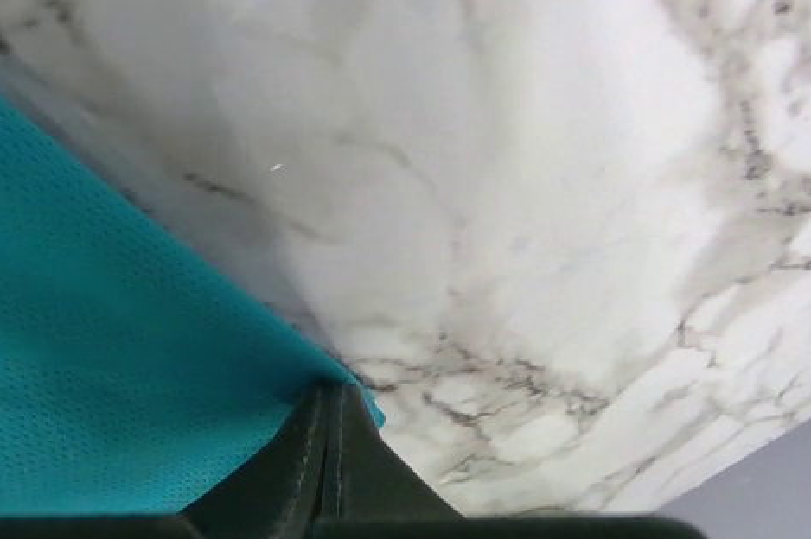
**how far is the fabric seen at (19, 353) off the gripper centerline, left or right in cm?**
Probably 4.8 cm left.

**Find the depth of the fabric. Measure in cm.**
Maybe 10.7 cm.

